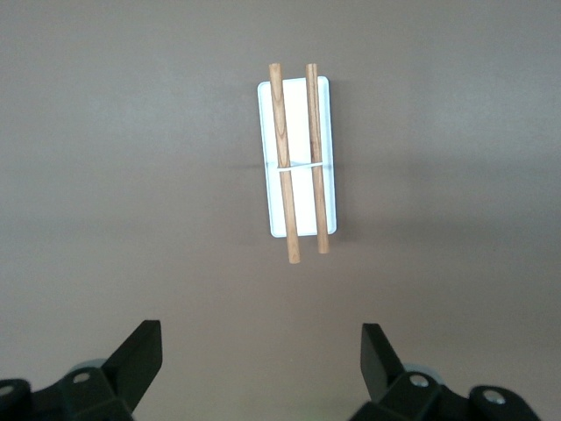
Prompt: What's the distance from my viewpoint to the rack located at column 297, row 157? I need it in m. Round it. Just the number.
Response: 0.53

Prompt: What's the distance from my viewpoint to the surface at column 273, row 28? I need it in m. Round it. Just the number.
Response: 0.50

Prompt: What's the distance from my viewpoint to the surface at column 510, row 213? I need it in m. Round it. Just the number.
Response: 0.54

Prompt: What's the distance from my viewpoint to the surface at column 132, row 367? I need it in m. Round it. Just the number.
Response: 0.12

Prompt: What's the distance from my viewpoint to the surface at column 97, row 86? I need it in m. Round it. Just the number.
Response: 0.53

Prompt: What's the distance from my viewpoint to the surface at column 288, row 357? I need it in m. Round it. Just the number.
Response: 0.61

